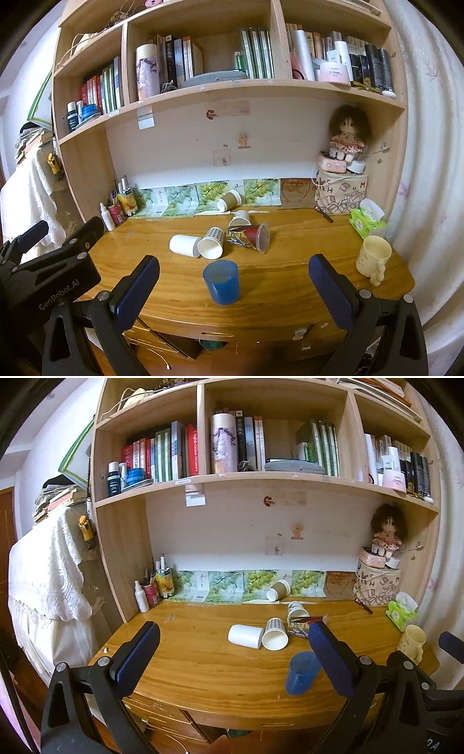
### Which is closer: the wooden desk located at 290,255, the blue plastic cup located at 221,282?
blue plastic cup

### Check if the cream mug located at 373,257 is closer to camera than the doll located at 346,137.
yep

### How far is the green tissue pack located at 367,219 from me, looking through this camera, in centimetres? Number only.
46.3

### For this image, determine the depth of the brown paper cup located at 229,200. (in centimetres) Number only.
69.6

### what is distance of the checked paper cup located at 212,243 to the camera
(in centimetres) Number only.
47.9

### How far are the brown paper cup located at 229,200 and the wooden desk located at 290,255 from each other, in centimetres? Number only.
32.3

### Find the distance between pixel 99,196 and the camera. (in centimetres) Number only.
61.5

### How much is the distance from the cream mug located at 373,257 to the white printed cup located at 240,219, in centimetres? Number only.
39.6

